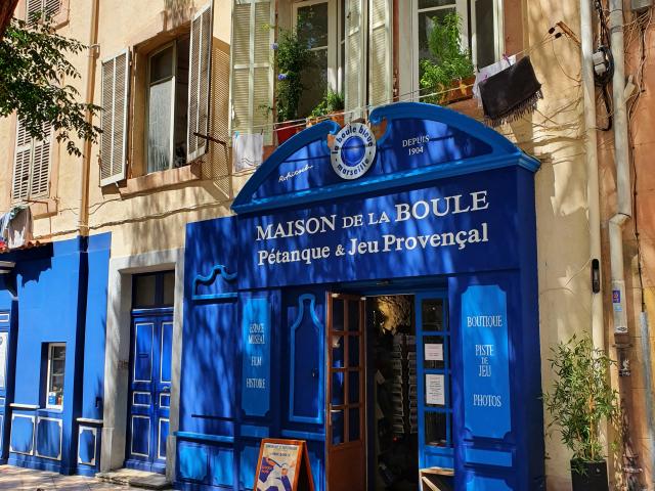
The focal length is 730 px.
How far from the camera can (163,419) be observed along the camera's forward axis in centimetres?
998

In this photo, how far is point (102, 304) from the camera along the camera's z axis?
10.7 metres

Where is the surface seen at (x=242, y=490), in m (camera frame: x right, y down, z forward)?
(-0.97, 2.79, 8.25)

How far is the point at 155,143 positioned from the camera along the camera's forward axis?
35.4 ft

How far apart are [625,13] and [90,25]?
8525mm

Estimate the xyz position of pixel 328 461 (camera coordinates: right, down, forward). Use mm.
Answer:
(5, 2268, 7598)

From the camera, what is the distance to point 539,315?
21.3ft

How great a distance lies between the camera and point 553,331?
6406 millimetres

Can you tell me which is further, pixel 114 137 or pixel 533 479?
pixel 114 137

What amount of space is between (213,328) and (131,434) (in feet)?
8.17

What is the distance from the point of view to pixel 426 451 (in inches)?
283

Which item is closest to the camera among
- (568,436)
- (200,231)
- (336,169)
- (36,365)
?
(568,436)

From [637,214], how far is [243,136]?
4810 millimetres

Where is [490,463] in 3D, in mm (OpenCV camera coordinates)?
(1413, 1891, 6277)

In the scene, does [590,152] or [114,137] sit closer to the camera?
[590,152]

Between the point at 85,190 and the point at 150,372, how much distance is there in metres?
3.16

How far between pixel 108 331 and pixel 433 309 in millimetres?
5261

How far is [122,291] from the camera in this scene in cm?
1058

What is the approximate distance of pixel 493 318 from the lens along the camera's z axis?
254 inches

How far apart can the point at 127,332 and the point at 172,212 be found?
2009 millimetres

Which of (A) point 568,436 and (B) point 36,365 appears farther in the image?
(B) point 36,365

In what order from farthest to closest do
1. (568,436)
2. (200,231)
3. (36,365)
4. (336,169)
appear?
(36,365) > (200,231) > (336,169) > (568,436)

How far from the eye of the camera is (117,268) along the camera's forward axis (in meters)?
10.6
